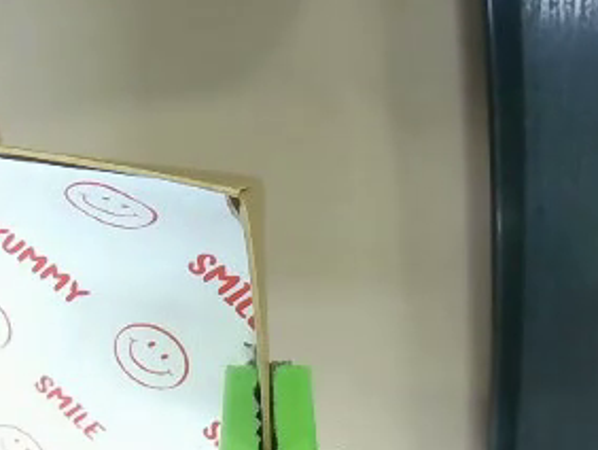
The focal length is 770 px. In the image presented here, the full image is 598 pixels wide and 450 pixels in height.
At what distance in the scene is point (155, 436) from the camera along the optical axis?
158 mm

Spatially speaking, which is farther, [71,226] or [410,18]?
[410,18]

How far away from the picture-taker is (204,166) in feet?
1.082

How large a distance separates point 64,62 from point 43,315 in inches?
7.79

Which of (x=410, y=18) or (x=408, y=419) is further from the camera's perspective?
(x=408, y=419)

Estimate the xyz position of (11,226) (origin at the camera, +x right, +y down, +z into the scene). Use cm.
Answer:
(-5.3, 0.0, 13.5)

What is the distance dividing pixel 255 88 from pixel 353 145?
47 mm

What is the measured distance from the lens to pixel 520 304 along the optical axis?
342mm

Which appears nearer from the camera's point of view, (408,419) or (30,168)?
(30,168)

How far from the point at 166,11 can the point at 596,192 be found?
199 mm

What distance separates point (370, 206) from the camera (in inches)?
13.12

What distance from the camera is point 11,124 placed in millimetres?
328

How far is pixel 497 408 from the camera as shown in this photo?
0.353 m

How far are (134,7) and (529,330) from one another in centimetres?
22.8

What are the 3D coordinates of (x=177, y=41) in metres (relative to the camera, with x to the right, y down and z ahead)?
(-0.050, -0.075, 0.308)

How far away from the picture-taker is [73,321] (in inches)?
5.69

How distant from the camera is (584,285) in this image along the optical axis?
1.110 ft

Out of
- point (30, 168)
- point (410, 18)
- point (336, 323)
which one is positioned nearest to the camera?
point (30, 168)

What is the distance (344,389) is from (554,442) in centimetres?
11.5

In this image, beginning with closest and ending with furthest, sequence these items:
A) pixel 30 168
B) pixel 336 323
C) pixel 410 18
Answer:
pixel 30 168 < pixel 410 18 < pixel 336 323

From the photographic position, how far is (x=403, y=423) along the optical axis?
0.380m

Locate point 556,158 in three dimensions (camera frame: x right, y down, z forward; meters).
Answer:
(0.110, -0.028, 0.315)

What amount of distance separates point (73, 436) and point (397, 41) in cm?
20.8
